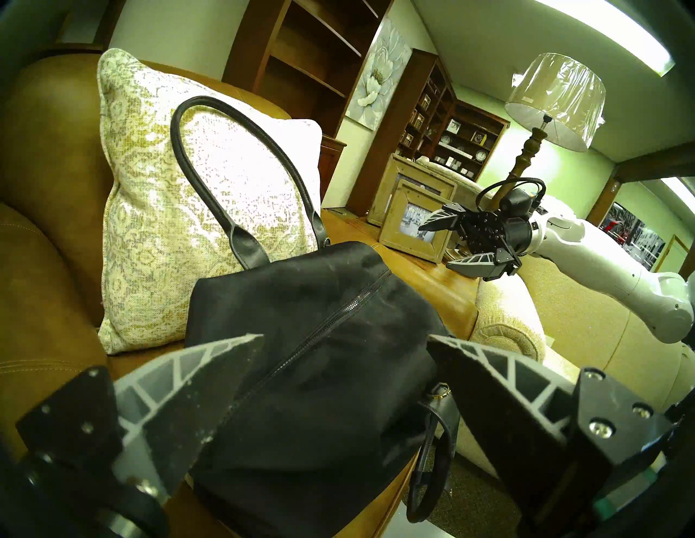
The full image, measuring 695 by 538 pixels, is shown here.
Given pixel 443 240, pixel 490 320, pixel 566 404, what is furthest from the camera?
pixel 443 240

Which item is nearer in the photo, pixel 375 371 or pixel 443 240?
pixel 375 371

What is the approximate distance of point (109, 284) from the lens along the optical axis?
1.052 feet

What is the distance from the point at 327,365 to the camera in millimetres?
200

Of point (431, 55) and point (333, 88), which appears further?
point (431, 55)

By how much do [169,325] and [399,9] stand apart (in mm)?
3238

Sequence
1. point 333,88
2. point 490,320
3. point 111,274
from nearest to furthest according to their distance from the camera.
1. point 111,274
2. point 490,320
3. point 333,88

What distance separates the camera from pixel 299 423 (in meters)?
0.163

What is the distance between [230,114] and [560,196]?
191.83 inches

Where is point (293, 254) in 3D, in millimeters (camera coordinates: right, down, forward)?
(-90, -23, 457)

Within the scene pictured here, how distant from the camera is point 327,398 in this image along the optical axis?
0.179m

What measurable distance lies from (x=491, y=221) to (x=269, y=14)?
1.610 meters

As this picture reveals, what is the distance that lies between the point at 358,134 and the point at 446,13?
5.180ft

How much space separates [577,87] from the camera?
702 millimetres

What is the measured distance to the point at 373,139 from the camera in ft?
10.834

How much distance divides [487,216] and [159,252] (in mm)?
467

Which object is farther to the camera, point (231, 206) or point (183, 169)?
point (231, 206)

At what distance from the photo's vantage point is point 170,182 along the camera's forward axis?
306 mm

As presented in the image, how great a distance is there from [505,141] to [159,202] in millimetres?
4819

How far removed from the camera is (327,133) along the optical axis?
212.6 cm

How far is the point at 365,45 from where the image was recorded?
71.83 inches

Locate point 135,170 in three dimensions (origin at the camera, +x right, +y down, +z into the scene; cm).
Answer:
(-25.8, -12.0, 28.6)

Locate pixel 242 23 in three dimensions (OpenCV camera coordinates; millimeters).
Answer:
(-581, -1382, 1231)
